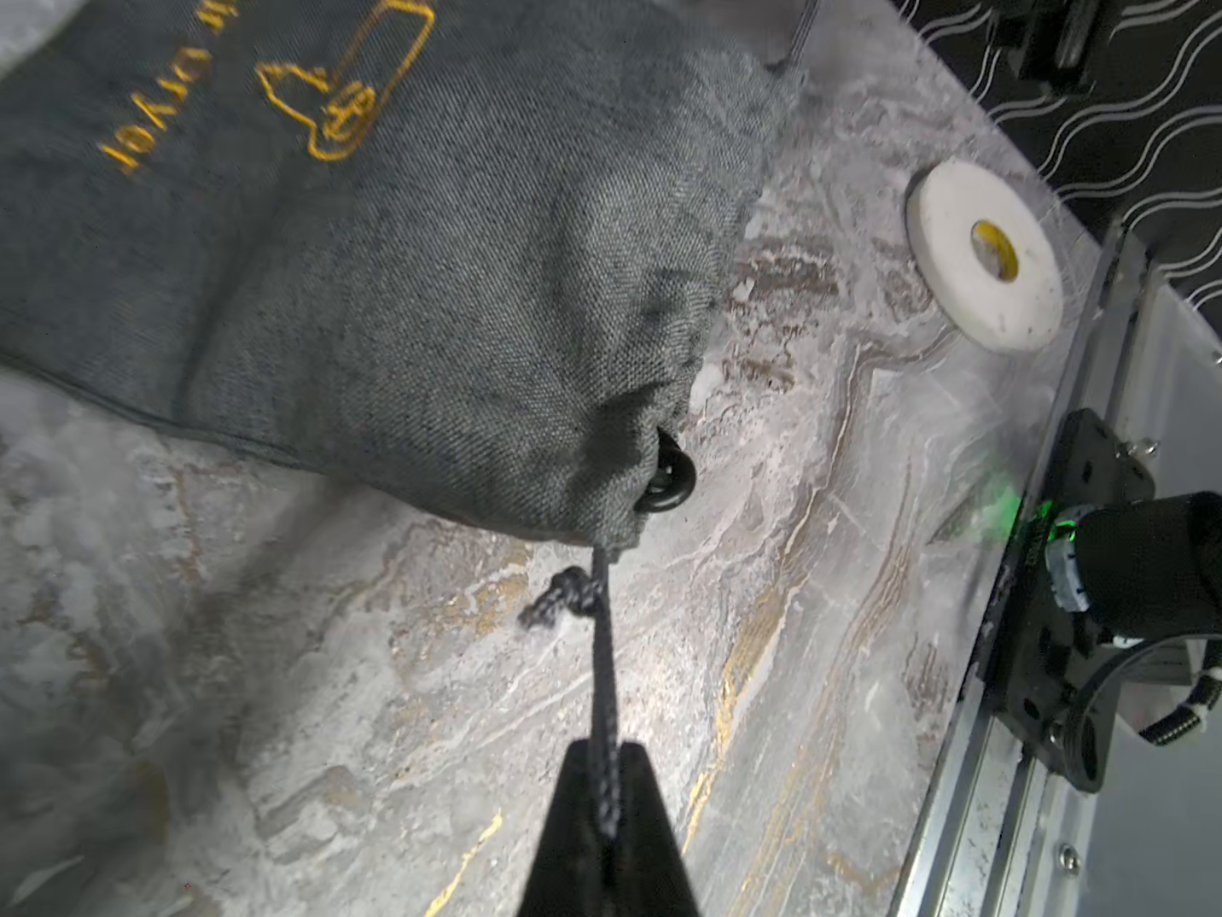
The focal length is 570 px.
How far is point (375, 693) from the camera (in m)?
0.179
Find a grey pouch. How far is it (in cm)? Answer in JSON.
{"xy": [346, 218], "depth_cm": 16.0}
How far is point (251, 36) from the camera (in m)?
0.201
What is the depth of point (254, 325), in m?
0.165
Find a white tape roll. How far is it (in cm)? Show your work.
Position in the image: (982, 246)
Endpoints: (930, 170), (1041, 346)
Apparent size = sqrt((1041 - 930)**2 + (346 - 170)**2) = 208 px
Real size ~ 12.2 cm
Depth = focal length * real size / apparent size = 570 * 12.2 / 208 = 33.4 cm
